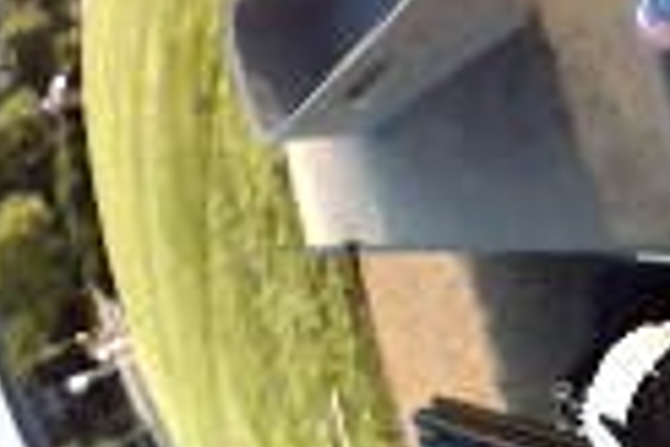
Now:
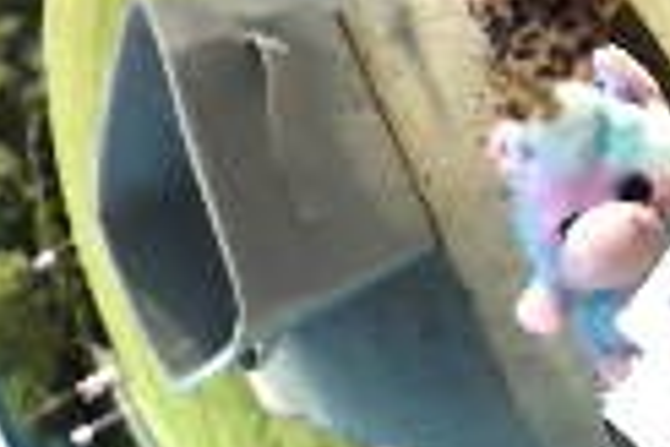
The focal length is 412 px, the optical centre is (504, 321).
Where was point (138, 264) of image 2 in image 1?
[258, 47]
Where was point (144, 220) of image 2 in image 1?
[267, 23]
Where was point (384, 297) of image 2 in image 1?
[476, 73]
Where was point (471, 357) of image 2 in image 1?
[545, 108]
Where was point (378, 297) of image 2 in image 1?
[471, 74]
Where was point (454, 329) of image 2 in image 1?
[535, 86]
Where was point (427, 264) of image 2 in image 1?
[521, 39]
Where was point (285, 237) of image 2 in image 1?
out of view
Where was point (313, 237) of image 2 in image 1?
out of view
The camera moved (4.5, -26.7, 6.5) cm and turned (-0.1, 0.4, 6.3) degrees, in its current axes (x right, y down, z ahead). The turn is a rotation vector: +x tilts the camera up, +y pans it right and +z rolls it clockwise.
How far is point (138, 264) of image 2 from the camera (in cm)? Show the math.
Match in image 1: (258, 47)
Lens distortion: too large to triangulate
Estimated depth ≈ 38.0 cm
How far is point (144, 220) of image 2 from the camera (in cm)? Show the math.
Match in image 1: (267, 23)
Lens distortion: too large to triangulate
Estimated depth ≈ 38.5 cm
